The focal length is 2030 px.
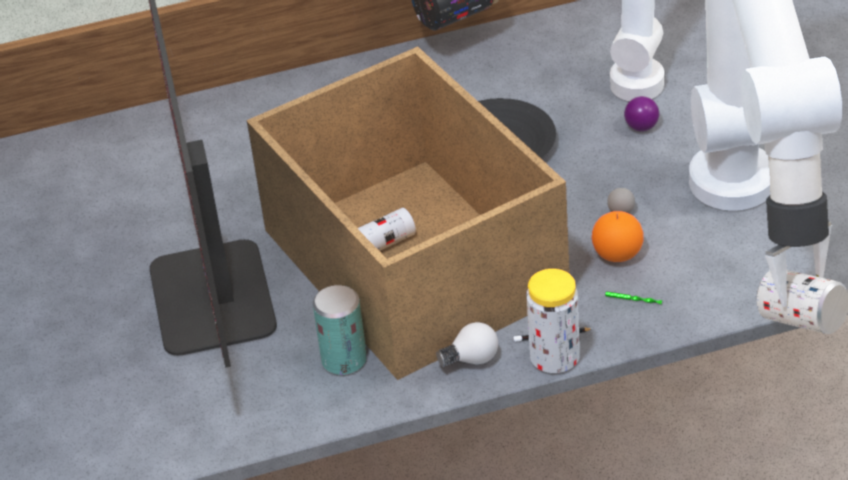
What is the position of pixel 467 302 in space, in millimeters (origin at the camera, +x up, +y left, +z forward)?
(-89, -62, 2884)

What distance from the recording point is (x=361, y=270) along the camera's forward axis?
283.6 cm

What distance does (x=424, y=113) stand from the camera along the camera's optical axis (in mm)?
3172

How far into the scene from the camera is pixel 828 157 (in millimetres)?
3188

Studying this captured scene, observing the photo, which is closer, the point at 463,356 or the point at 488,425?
the point at 463,356

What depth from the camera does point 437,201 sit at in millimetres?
3176

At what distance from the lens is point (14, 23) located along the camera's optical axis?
17.086 ft

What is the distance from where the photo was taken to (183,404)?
2.89 metres

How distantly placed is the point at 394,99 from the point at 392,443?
3.559ft

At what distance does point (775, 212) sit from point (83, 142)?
47.63 inches

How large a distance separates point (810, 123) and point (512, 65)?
2.730ft

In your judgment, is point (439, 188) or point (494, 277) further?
point (439, 188)

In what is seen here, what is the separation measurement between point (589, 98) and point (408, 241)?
44.6 cm

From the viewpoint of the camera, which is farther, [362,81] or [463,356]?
[362,81]

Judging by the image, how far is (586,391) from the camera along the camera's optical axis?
4091 millimetres

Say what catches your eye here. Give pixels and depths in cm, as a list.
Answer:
- jar (553, 321): 280.7 cm
- bulb (470, 346): 286.9 cm

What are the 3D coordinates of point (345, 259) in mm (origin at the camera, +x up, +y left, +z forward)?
(-28, 111, 2877)

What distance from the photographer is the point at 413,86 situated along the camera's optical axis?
10.311ft
